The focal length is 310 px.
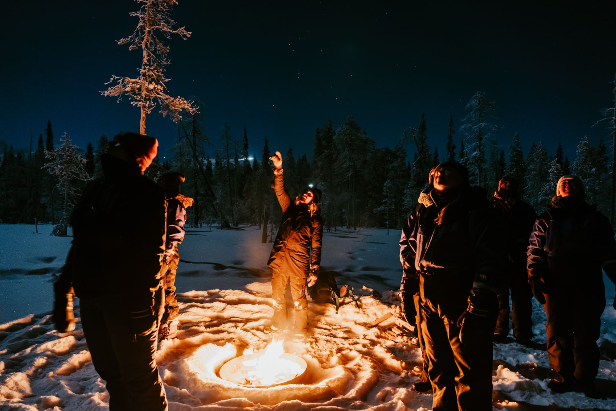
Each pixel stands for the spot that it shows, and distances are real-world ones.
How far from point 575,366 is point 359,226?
1366 inches

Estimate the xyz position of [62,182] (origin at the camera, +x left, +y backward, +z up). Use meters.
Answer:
(20.40, -25.70, 1.88)

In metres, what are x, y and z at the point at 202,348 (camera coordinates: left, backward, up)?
(1.51, -4.41, -2.05)

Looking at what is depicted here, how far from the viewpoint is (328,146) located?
142 ft

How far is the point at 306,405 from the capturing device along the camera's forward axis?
3.05 meters

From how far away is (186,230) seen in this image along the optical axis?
27.9 meters

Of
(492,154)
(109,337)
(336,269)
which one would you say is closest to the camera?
(109,337)

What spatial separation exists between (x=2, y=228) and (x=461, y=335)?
3724cm

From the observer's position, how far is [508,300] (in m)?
4.84

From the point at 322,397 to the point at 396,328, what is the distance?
250 cm

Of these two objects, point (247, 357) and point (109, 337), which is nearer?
point (109, 337)

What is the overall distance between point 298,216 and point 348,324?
2.34 m

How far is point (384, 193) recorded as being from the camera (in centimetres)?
3921

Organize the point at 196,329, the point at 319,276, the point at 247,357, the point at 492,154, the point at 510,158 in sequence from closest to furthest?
1. the point at 247,357
2. the point at 196,329
3. the point at 319,276
4. the point at 492,154
5. the point at 510,158

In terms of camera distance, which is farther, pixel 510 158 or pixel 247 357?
pixel 510 158

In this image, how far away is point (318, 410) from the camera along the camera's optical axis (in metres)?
2.99

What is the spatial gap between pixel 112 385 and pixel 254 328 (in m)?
3.26

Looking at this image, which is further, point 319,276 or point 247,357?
point 319,276

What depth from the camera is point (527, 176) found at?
4286 cm

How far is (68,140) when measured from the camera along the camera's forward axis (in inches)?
984

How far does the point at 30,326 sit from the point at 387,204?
121ft

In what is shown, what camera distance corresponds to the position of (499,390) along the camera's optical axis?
348cm

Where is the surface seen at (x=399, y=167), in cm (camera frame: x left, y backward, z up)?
(-1179, -3960, 488)
